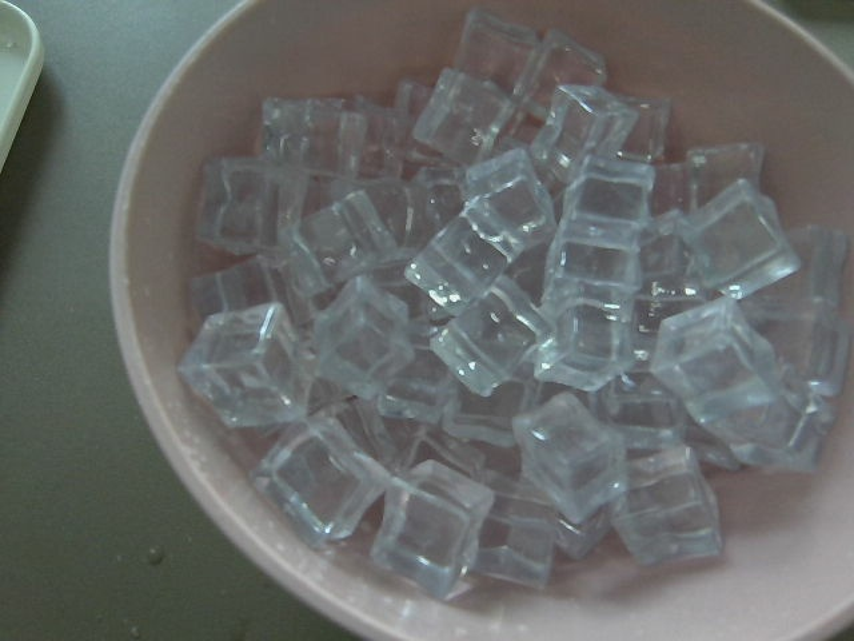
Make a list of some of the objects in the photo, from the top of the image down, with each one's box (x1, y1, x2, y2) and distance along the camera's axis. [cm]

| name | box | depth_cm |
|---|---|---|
| pink bowl | [111, 0, 854, 641] | 20.2 |
| white plastic tray | [0, 0, 44, 171] | 27.4 |
| clear ice cube | [454, 7, 539, 93] | 20.6 |
| clear ice cube | [514, 29, 606, 120] | 20.6 |
| clear ice cube | [412, 68, 514, 164] | 20.4 |
| clear ice cube | [530, 85, 638, 184] | 19.8 |
| clear ice cube | [464, 150, 556, 260] | 18.6 |
| clear ice cube | [197, 158, 308, 255] | 18.0 |
| clear ice cube | [681, 179, 799, 299] | 18.3 |
| clear ice cube | [404, 215, 508, 315] | 18.1 |
| clear ice cube | [314, 276, 414, 399] | 17.0 |
| clear ice cube | [431, 278, 548, 397] | 17.7 |
| clear ice cube | [650, 296, 779, 425] | 16.6 |
| clear ice cube | [177, 303, 312, 427] | 14.6 |
| clear ice cube | [512, 393, 626, 522] | 16.7 |
| clear ice cube | [252, 418, 388, 548] | 15.0 |
| clear ice cube | [611, 446, 723, 565] | 16.5 |
| clear ice cube | [371, 461, 494, 600] | 15.7 |
| clear ice cube | [472, 473, 555, 588] | 16.7 |

